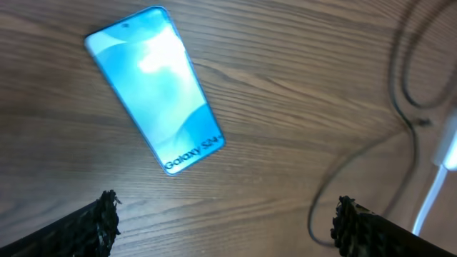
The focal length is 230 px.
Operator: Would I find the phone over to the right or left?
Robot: left
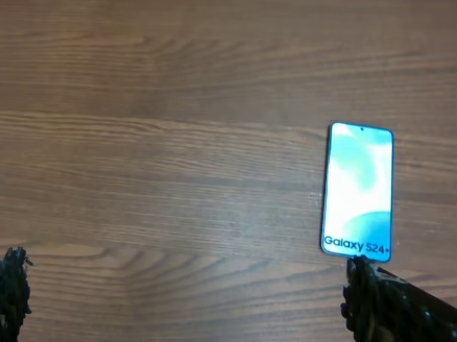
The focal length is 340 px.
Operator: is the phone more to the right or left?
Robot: right
